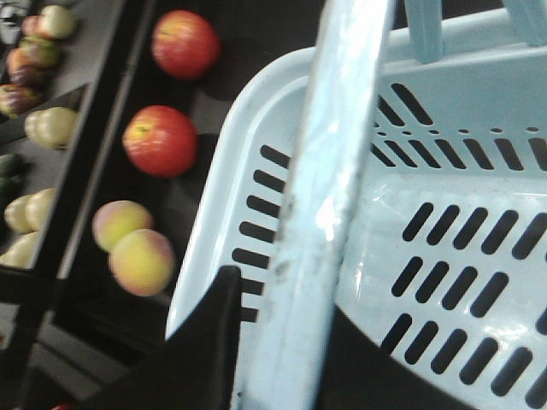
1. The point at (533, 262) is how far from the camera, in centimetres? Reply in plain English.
The depth of the point at (533, 262) is 26.9 cm.
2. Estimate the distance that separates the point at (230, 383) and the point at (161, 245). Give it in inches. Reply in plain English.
The vector from the point at (230, 383) to the point at (161, 245) has a length of 17.2 in.
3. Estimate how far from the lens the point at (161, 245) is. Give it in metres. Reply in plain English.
Relative to the camera, the point at (161, 245) sits at a depth of 0.517 m.
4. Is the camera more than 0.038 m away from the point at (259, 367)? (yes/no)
yes
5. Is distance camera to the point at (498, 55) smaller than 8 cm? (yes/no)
no
